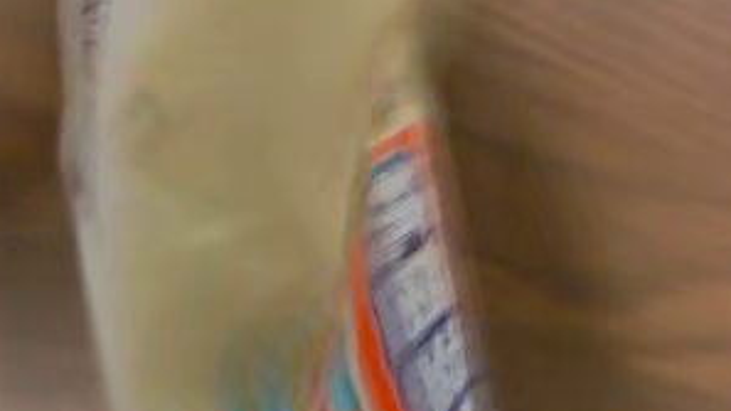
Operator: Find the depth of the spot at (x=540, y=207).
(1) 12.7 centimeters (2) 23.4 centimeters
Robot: (2) 23.4 centimeters
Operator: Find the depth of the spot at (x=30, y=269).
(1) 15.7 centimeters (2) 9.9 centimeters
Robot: (1) 15.7 centimeters
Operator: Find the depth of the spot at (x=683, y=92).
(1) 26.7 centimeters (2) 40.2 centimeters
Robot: (1) 26.7 centimeters
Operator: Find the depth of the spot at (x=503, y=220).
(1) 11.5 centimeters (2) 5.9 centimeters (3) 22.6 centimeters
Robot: (3) 22.6 centimeters
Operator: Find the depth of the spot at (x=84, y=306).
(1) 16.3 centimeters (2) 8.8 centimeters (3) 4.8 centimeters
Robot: (1) 16.3 centimeters
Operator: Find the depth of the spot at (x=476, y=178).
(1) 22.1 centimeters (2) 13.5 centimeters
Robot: (1) 22.1 centimeters
